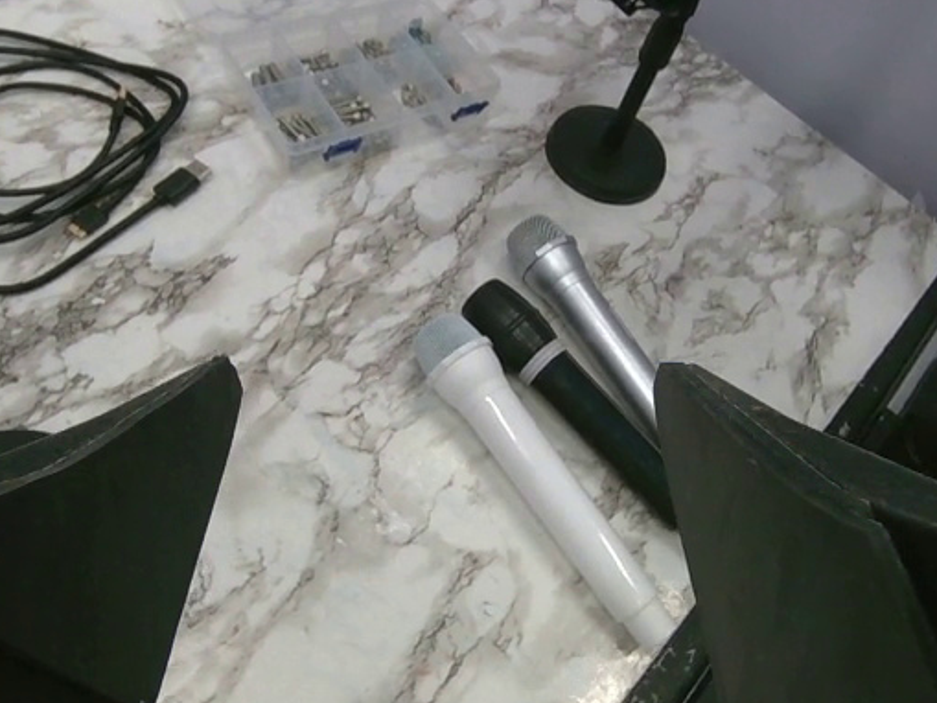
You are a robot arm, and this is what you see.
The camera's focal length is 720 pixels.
[INFO] tool tip to the silver microphone at [543, 254] (centimetres): 37.5
